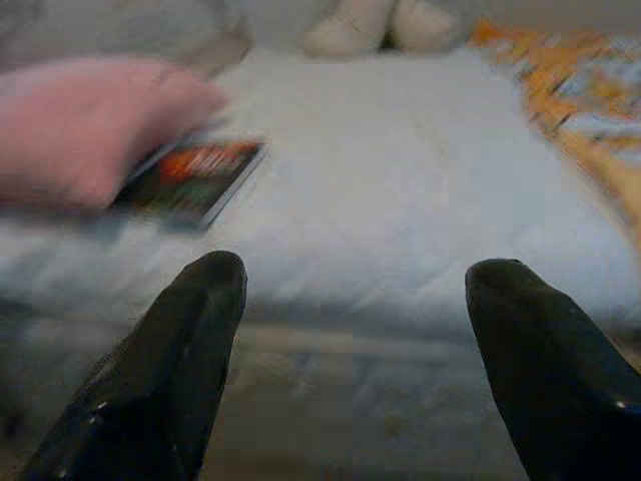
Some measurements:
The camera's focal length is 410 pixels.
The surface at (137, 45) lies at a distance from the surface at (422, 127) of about 0.66 meters.
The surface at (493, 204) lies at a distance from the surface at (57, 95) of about 0.54 meters.
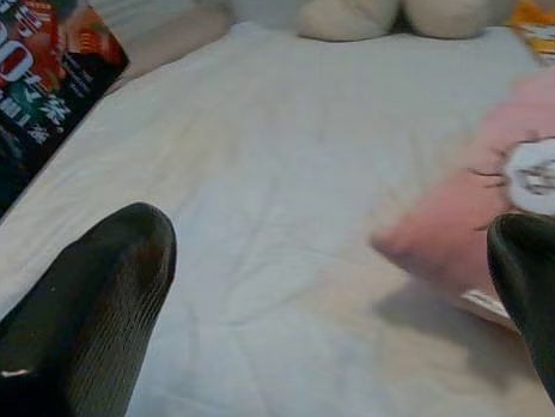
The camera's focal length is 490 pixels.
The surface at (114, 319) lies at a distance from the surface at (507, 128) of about 0.36 meters.
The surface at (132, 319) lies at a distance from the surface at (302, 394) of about 0.28 meters.
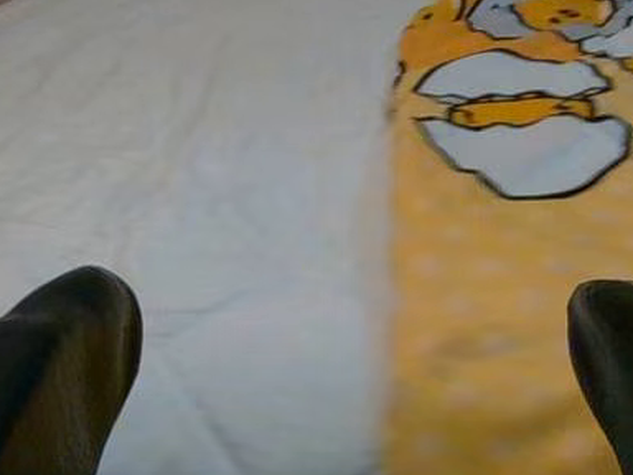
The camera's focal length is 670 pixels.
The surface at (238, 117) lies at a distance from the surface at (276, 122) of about 0.04 meters.
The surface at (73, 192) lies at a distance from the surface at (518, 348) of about 0.35 meters.
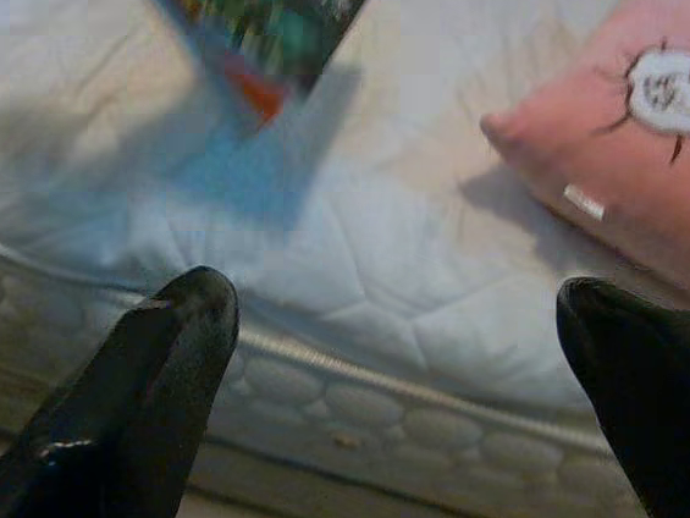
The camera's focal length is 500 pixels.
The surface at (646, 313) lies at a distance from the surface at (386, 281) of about 0.28 meters.
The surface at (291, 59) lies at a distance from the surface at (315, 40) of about 0.02 meters.
